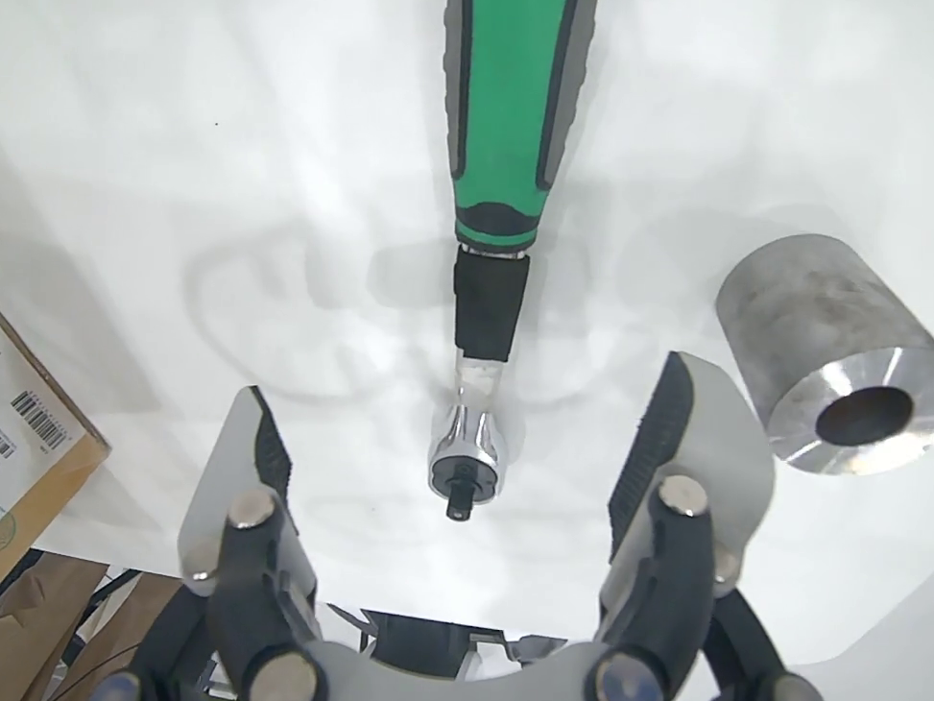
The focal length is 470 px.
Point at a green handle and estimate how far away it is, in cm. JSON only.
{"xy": [521, 39], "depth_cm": 8.6}
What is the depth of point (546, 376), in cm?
17.0
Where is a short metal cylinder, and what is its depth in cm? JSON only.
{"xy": [836, 355], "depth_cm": 9.0}
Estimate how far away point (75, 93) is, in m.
0.13
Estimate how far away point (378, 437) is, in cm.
20.9
